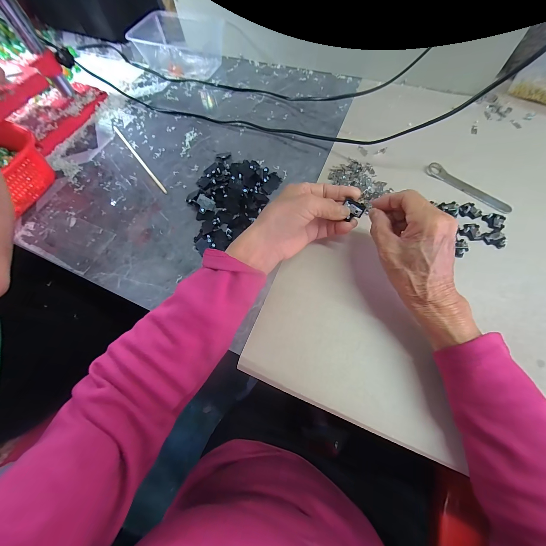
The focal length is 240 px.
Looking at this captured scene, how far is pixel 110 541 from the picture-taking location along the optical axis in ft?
0.61

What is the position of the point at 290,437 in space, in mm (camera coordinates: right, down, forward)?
(31, 295, 431)

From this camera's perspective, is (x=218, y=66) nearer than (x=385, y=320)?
No

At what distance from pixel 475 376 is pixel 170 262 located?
330 mm

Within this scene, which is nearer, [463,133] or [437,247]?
[437,247]

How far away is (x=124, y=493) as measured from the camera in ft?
0.65

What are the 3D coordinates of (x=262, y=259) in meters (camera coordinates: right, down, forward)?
(-0.011, -0.014, 0.250)

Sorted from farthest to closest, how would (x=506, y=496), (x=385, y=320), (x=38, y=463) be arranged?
1. (x=385, y=320)
2. (x=506, y=496)
3. (x=38, y=463)

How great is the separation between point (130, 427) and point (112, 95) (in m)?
0.56

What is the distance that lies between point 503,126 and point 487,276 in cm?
28.1

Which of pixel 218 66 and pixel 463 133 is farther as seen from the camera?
pixel 218 66

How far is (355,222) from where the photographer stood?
279 millimetres

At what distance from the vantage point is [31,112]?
42.3cm

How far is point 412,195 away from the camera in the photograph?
224 mm

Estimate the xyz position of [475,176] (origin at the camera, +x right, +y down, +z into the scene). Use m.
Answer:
(0.289, -0.138, 0.353)

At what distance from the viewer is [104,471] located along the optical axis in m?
0.18

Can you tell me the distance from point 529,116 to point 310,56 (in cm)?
38.3

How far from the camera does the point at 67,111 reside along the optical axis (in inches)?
16.69

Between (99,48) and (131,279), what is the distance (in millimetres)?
606

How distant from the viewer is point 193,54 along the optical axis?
498 millimetres

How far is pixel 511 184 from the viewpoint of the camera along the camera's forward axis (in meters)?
0.35

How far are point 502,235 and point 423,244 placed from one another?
184 millimetres

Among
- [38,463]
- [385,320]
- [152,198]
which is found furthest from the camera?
[152,198]
